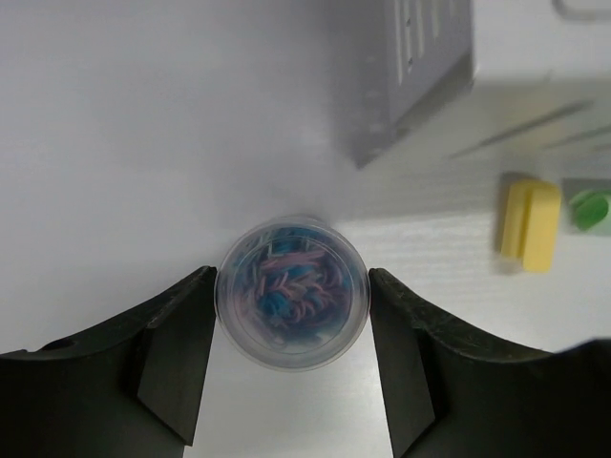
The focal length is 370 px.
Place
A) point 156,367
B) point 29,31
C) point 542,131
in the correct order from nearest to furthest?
point 156,367 → point 542,131 → point 29,31

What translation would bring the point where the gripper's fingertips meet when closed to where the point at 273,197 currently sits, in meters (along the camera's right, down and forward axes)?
(-0.012, -0.036, 0.045)

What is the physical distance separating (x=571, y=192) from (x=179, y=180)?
8.12 inches

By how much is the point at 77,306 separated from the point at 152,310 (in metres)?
0.125

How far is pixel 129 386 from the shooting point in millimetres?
77

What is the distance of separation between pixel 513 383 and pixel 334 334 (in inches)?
3.93

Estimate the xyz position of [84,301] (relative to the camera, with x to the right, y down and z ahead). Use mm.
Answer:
(-117, 35, 194)

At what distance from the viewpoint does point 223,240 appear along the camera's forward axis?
19.5cm

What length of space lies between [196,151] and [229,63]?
0.048 metres

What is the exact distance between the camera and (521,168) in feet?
0.641

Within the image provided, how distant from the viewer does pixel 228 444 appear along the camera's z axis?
20.0 centimetres

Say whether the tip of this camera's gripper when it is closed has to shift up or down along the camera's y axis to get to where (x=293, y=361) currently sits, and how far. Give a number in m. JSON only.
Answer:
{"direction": "down", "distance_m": 0.032}

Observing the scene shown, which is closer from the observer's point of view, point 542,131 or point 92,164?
point 542,131

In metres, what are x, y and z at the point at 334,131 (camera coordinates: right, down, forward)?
(0.014, -0.053, 0.193)

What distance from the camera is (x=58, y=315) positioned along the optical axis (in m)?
0.194

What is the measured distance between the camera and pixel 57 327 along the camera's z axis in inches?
7.66

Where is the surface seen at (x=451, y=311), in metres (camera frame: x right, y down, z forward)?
(0.076, 0.041, 0.199)

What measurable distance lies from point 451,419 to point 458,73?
0.215ft

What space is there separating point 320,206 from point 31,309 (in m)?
0.161

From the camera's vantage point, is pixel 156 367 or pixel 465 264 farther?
pixel 465 264

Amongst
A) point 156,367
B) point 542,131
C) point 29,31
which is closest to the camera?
point 156,367

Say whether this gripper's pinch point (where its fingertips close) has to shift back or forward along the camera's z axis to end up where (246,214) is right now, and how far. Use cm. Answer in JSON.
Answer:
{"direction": "forward", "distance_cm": 4.5}

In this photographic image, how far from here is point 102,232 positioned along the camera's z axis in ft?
0.633

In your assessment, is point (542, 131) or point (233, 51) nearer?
point (542, 131)

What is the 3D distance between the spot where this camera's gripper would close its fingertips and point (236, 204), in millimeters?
63

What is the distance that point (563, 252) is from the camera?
19.9 cm

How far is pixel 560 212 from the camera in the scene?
0.646ft
